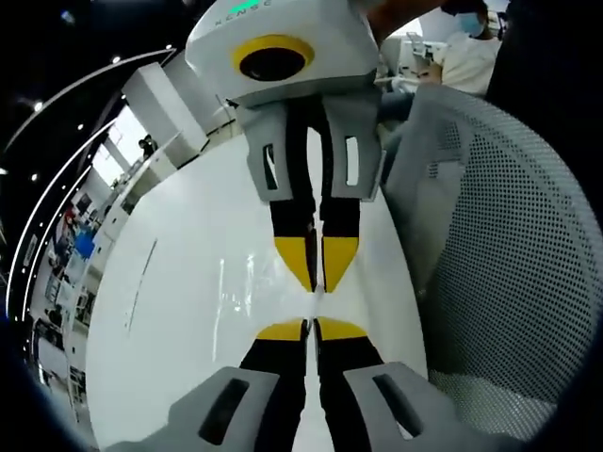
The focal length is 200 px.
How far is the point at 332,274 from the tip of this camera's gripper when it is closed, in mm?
28

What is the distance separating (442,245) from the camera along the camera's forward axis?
0.540 feet

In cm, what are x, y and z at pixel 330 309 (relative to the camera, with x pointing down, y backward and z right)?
(8.9, -20.3, 2.5)

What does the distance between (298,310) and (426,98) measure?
0.281m

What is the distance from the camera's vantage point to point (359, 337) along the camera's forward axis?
8.2 cm

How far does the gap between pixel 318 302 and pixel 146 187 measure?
3.474 m

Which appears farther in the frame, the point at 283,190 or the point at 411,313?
the point at 411,313

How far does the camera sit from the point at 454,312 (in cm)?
13.6

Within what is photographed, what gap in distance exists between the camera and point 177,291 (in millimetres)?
305

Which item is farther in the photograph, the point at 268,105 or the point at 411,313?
the point at 411,313

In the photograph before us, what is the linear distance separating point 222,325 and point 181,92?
16.962 feet

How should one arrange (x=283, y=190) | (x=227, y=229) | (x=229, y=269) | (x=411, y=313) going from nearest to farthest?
(x=283, y=190) < (x=411, y=313) < (x=229, y=269) < (x=227, y=229)

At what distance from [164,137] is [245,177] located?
4.266 metres

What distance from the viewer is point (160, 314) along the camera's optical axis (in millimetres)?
286

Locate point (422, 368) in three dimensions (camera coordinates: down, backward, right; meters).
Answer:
(0.132, -0.128, 0.108)

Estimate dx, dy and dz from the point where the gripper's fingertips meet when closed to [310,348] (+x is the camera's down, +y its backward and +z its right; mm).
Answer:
(77, -58, 6)

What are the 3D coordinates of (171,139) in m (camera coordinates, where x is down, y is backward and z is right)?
(-1.652, -2.871, -2.550)

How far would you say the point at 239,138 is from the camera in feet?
2.215

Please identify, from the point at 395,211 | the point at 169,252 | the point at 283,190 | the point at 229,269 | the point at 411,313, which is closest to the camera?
the point at 283,190

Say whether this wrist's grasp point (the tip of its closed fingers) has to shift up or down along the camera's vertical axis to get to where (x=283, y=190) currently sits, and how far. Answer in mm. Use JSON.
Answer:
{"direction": "up", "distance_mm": 73}

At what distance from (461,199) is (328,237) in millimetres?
128

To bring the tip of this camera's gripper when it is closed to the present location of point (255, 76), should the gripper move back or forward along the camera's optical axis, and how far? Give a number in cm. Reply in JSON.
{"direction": "back", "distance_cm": 6.8}

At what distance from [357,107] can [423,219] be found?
0.509 ft

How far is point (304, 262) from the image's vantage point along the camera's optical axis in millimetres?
134

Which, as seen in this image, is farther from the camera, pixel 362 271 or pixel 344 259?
pixel 362 271

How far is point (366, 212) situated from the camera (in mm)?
265

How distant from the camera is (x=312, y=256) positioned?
13.9 centimetres
